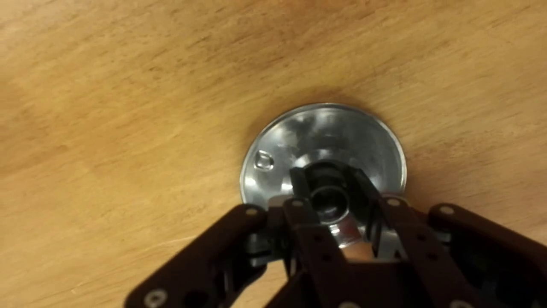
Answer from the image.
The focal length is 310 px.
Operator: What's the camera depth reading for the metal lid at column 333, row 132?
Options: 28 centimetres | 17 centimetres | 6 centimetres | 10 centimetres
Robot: 17 centimetres
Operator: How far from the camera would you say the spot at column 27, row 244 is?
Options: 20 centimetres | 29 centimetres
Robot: 20 centimetres
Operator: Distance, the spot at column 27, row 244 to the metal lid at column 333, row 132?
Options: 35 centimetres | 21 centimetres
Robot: 21 centimetres
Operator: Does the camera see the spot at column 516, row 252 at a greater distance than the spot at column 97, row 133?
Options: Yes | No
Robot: No
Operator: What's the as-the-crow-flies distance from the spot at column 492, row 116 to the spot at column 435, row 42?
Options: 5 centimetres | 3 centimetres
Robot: 5 centimetres
